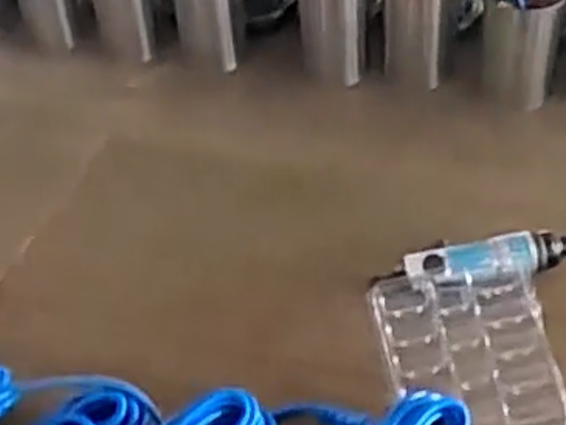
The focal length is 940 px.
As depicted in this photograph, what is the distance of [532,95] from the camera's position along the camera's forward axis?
1.17 m

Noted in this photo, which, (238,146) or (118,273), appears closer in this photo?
(118,273)

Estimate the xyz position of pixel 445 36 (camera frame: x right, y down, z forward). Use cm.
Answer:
(19.9, -21.5, 117.9)

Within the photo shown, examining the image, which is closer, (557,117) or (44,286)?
(44,286)

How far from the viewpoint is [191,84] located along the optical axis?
124.7 centimetres

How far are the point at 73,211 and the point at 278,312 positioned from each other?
25.0 cm

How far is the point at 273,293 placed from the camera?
0.92 meters

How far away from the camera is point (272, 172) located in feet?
3.34

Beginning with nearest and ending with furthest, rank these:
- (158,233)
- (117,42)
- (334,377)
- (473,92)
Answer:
(334,377), (158,233), (473,92), (117,42)

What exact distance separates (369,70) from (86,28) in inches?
17.08

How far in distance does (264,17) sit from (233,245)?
1.697 ft

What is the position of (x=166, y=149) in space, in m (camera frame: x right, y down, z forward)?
(-0.130, -0.070, 1.056)

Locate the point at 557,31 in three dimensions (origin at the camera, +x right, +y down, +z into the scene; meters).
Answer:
(0.318, -0.209, 1.123)

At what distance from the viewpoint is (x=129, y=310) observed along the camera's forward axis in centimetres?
88.6

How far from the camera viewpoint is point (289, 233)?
0.96 meters

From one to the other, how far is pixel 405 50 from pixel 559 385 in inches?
21.29

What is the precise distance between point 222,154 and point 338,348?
0.28 m

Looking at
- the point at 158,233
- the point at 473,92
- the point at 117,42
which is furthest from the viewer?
the point at 117,42

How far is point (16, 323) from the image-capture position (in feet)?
2.83

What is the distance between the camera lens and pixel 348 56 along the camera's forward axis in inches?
48.07

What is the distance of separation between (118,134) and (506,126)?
0.45 metres

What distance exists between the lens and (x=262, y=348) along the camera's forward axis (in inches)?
34.40

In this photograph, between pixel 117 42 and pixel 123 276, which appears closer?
pixel 123 276
